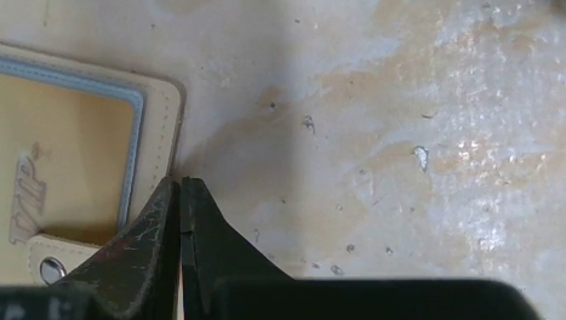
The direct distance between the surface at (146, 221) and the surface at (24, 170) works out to 2.7in.
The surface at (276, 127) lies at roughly 5.7in from the camera.
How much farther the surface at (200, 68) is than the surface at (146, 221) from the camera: 1.5in.
